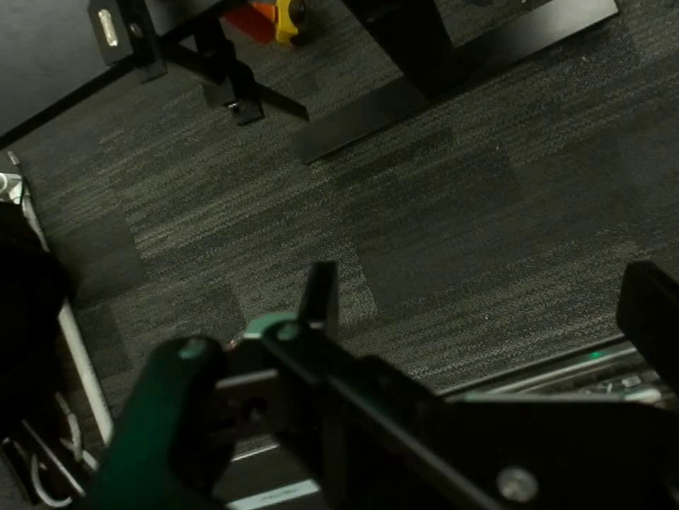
> Pick the nearer of pixel (142, 274) and pixel (472, 287).
pixel (472, 287)
> I'd like the distance from the camera to pixel (411, 316). Answer in cm. No need to be exact. Number only.
108
> Pixel (115, 486) is how far from the camera? Answer in cm. No need to be exact. Number only.
8
